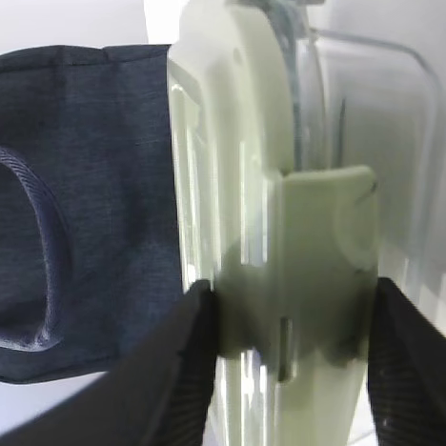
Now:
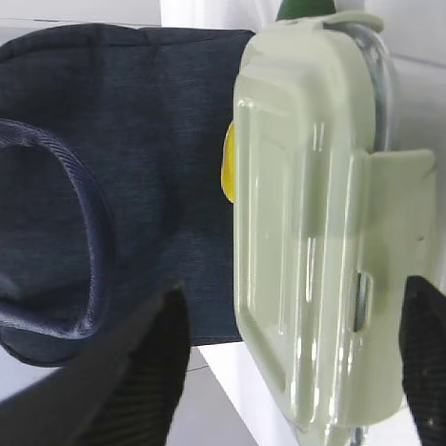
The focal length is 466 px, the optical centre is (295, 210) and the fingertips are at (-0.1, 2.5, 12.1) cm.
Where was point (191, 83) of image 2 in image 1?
[151, 96]
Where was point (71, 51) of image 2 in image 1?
[33, 72]
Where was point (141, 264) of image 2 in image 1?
[108, 276]
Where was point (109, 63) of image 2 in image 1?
[70, 81]
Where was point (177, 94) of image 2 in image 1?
[138, 108]
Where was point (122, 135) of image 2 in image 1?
[84, 150]
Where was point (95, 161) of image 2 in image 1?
[59, 176]
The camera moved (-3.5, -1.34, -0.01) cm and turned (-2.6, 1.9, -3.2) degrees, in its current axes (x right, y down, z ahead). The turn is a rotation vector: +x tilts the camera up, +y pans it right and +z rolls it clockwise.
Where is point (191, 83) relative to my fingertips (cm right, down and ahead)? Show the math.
Same point in image 1: (151, 96)
Lens distortion: small
With the camera's turn undone = (151, 96) rotated by (2.6, -1.9, 3.2) degrees = (139, 63)
Parallax in x = 139 − 191 = -52 px
Pixels from centre = 139 − 295 = -156 px
Depth = (focal length × move right − pixels from centre × move ahead) / parallax = (466 × (-3.5) − (-156) × (-0.01)) / (-52) = (-1631 − 1.56) / (-52) = -1632.56 / (-52) = 31.4 cm
Right of the camera = (x − centre x) × depth / focal length = (191 − 295) × 31.4 / 466 = -7.0 cm
Down from the camera = (y − centre y) × depth / focal length = (83 − 210) × 31.4 / 466 = -8.6 cm
Offset = (right, down, depth) − fingertips = (-7.0, -8.6, 31.4) − (-0.1, 2.5, 12.1) = (-6.9, -11.1, 19.3) cm
Between the fingers? no
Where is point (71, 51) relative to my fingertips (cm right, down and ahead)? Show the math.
Same point in image 1: (33, 72)
Lens distortion: small
With the camera's turn undone = (33, 72) rotated by (2.6, -1.9, 3.2) degrees = (17, 30)
Parallax in x = 17 − 71 = -54 px
Pixels from centre = 17 − 295 = -278 px
Depth = (focal length × move right − pixels from centre × move ahead) / parallax = (466 × (-3.5) − (-278) × (-0.01)) / (-54) = (-1631 − 2.78) / (-54) = -1633.78 / (-54) = 30.3 cm
Right of the camera ≈ -14.3 cm
Down from the camera ≈ -10.1 cm
Offset = (right, down, depth) − fingertips = (-14.3, -10.1, 30.3) − (-0.1, 2.5, 12.1) = (-14.2, -12.6, 18.2) cm
Between the fingers? no
